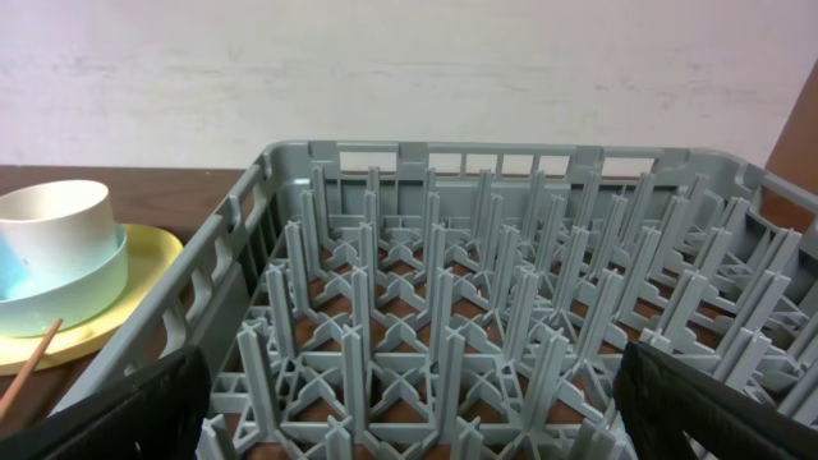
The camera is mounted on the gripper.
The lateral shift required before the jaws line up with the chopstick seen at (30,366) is 0.241 m to the left.
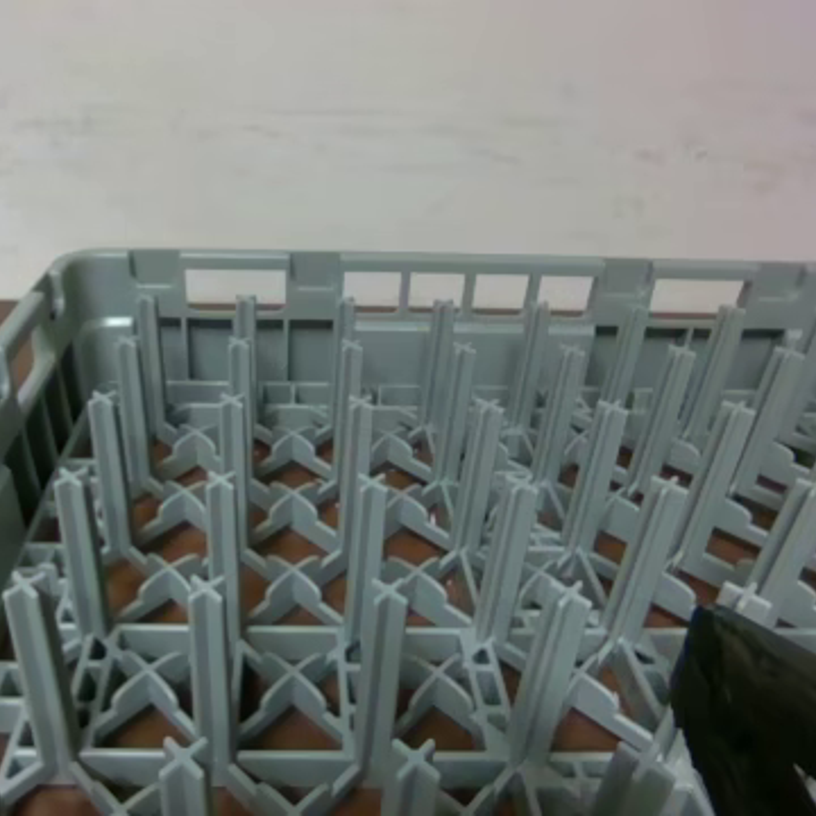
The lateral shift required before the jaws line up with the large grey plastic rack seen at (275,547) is 0.014 m to the left.
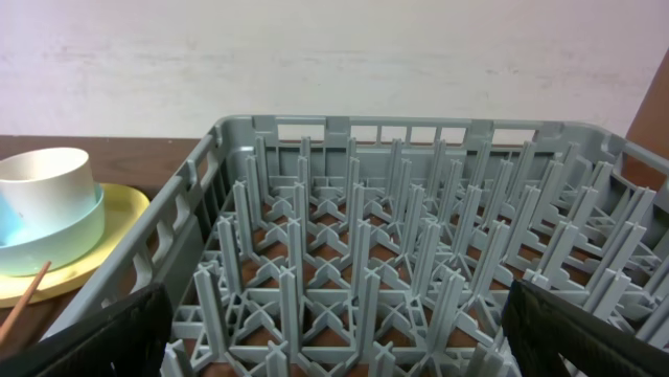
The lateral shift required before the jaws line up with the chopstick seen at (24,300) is 0.240 m to the left.
